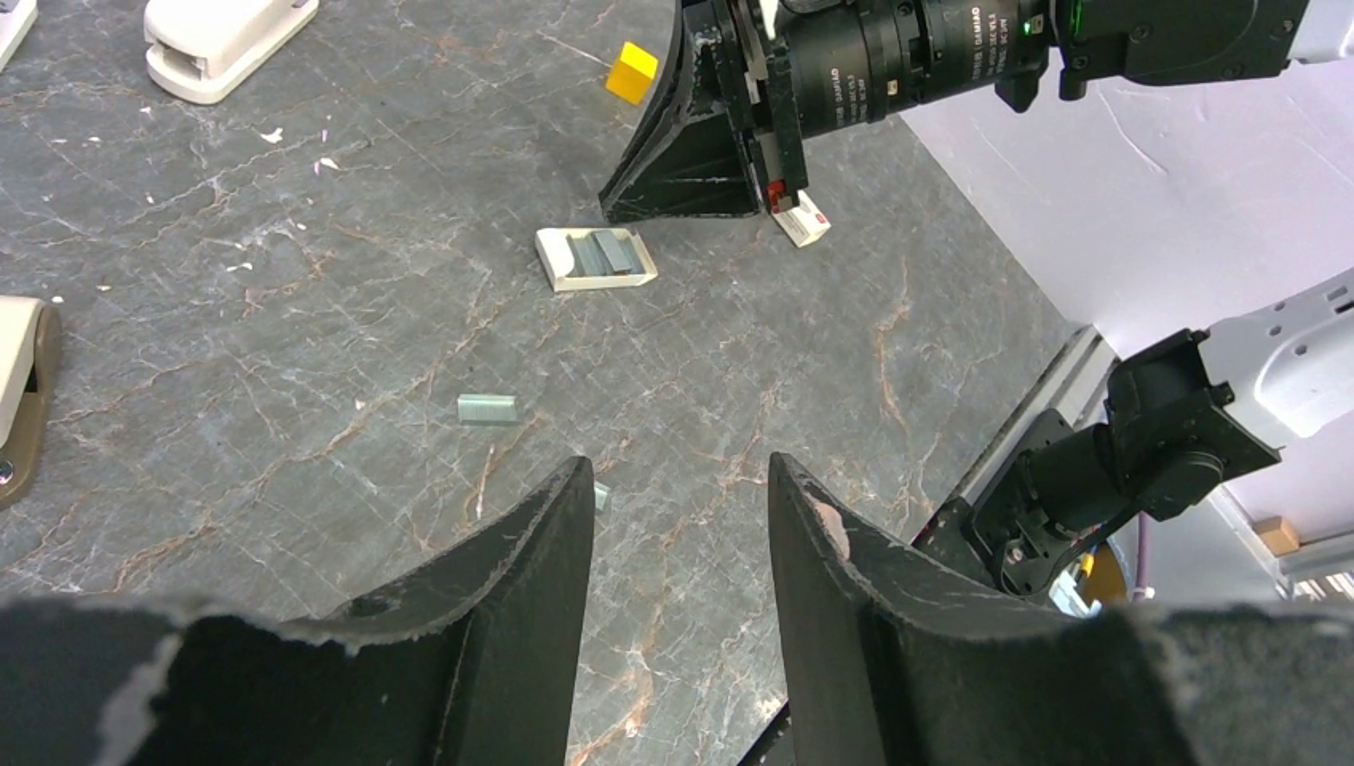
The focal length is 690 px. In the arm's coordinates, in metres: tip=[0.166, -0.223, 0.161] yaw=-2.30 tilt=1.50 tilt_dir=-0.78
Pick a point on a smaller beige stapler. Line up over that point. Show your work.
Smaller beige stapler: pixel (31, 323)
Spot straight below the gripper: (477, 637)
Error right in the picture ≈ -0.156 m
Error up in the picture ≈ 0.064 m
Picture right, in the arm's axes = (cos(yaw), sin(yaw)) = (cos(-2.30), sin(-2.30)) = (-0.666, -0.746)
Picture up, in the arm's axes = (-sin(yaw), cos(yaw)) = (0.746, -0.666)
Move = error right × picture right + error up × picture up = -0.156 × (-0.666, -0.746) + 0.064 × (0.746, -0.666) = (0.152, 0.074) m
New position = tip + move = (0.166, -0.223) + (0.152, 0.074) = (0.318, -0.149) m
Length of the move = √(0.152² + 0.074²) = 0.169 m
Lined up already (within 0.02 m)? 0.169 ≥ 0.02, so no
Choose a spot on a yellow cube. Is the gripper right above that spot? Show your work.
Yellow cube: pixel (633, 75)
Spot straight below the gripper: (477, 637)
Error right in the picture ≈ 0.037 m
Error up in the picture ≈ 0.363 m
Picture right, in the arm's axes = (cos(yaw), sin(yaw)) = (cos(-2.30), sin(-2.30)) = (-0.666, -0.746)
Picture up, in the arm's axes = (-sin(yaw), cos(yaw)) = (0.746, -0.666)
Move = error right × picture right + error up × picture up = 0.037 × (-0.666, -0.746) + 0.363 × (0.746, -0.666) = (0.246, -0.269) m
New position = tip + move = (0.166, -0.223) + (0.246, -0.269) = (0.412, -0.492) m
Length of the move = √(0.246² + (-0.269)²) = 0.365 m
Lined up (within 0.02 m)? 0.365 ≥ 0.02, so no
